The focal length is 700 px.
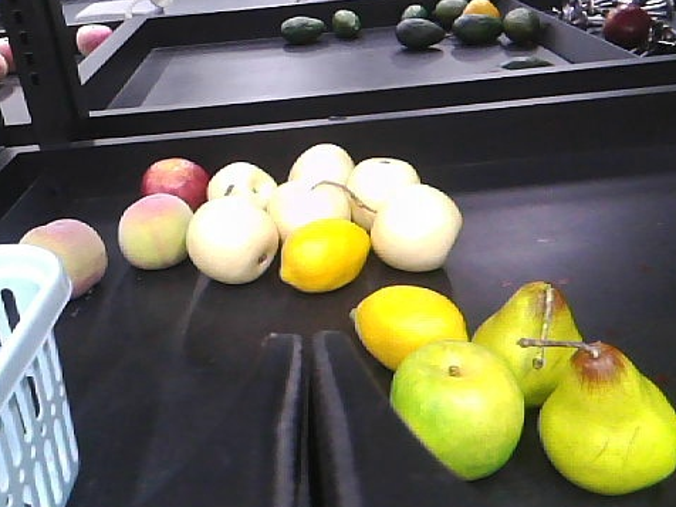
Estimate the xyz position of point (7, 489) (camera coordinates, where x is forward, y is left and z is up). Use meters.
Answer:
(0.356, 0.166, -0.118)

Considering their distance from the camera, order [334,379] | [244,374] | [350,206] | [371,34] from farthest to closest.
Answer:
[371,34]
[350,206]
[244,374]
[334,379]

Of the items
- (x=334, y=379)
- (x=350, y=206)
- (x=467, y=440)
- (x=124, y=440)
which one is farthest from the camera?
(x=350, y=206)

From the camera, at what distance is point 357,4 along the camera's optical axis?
1575 millimetres

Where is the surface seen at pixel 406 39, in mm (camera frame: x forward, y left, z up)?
(1391, -137, 429)

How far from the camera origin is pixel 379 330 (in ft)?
1.70

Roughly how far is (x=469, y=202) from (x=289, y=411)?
724 mm

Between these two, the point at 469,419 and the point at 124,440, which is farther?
the point at 124,440

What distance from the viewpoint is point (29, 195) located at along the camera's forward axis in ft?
2.67

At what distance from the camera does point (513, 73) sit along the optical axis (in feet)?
3.14

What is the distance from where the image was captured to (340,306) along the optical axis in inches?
24.71

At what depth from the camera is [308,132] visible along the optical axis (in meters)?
0.86

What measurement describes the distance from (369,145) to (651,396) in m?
0.52

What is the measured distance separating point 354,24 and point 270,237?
99.2 cm

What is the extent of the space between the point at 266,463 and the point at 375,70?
4.143 feet

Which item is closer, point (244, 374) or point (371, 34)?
point (244, 374)

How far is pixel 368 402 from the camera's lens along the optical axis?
9.4 cm

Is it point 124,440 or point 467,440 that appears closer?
point 467,440

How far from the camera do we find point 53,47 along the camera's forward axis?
842 mm

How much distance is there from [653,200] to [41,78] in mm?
717

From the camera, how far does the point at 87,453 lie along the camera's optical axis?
1.620ft

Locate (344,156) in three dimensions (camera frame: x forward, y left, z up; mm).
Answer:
(772, -7, 107)

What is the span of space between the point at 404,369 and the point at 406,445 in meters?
0.37
